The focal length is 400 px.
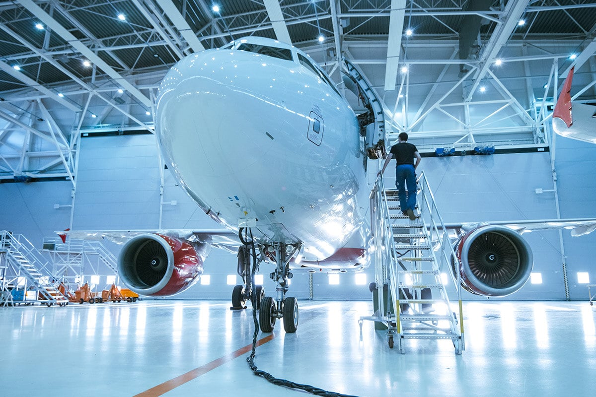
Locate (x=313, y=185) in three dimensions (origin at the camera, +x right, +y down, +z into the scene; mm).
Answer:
(174, -141, 4477)

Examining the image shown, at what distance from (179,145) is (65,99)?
21.4 m

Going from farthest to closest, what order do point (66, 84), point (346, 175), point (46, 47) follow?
point (66, 84) → point (46, 47) → point (346, 175)

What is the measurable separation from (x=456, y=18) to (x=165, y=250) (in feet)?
55.4

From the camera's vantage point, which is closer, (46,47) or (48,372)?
(48,372)

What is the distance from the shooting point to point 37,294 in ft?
56.4

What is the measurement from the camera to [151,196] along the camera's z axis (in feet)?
72.5

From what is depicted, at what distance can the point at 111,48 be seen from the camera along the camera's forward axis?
1544cm

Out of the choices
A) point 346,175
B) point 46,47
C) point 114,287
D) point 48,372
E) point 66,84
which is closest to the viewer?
point 48,372

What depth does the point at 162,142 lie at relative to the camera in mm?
4023

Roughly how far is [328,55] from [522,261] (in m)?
15.9

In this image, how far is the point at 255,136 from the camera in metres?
3.66

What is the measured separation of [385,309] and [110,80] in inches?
830

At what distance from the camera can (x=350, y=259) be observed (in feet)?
34.6

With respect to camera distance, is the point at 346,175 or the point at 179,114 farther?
the point at 346,175

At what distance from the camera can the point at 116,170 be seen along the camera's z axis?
2281cm

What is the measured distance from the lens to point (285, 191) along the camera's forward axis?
4.29m

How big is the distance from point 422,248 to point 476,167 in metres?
16.6

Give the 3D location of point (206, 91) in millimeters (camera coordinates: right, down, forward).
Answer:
(-791, -929, 3469)

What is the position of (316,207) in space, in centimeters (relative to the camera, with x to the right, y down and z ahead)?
(23, 11, 494)

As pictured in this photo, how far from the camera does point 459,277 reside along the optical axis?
5.12 metres

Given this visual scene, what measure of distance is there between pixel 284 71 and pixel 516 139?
1972 centimetres

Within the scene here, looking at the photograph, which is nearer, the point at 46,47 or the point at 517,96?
the point at 46,47
